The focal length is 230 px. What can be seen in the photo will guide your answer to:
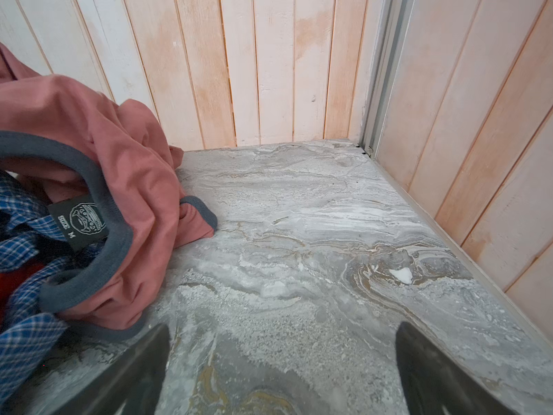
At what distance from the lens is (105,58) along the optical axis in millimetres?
378

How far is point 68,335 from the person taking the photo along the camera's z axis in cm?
19.8

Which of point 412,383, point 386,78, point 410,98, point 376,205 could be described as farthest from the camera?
point 386,78

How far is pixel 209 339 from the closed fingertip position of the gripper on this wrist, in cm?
12.3

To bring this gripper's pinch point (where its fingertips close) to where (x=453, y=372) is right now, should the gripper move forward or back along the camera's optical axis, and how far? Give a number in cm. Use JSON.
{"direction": "back", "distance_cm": 2.9}

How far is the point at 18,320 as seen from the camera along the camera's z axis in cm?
14.9

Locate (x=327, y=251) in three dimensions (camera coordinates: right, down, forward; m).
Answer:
(0.057, 0.046, 0.256)

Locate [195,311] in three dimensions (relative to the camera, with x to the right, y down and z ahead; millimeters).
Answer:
(-72, 87, 210)

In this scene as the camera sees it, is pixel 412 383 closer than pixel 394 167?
Yes

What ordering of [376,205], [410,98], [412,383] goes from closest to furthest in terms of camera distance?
[412,383]
[376,205]
[410,98]

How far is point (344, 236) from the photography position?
273mm

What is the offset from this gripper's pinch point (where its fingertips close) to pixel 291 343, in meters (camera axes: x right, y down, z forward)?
(0.011, 0.053, 0.091)

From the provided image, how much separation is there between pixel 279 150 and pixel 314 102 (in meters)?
0.118

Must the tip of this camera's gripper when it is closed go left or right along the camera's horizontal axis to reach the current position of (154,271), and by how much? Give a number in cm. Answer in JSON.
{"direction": "left", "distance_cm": 10.6}

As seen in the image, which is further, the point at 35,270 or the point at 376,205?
the point at 376,205

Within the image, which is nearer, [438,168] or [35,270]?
[35,270]

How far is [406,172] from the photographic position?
0.420 m

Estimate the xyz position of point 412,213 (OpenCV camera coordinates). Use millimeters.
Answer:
(179, 7, 301)

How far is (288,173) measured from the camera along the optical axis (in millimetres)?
383

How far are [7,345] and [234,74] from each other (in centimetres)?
41.7

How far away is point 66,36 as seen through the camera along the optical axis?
1.173 ft

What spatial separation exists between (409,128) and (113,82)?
515 mm

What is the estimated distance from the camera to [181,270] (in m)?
0.244

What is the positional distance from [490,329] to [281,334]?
175 mm

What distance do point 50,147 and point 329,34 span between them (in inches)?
16.63

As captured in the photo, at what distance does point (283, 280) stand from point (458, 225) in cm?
27.4

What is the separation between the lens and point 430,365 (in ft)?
0.239
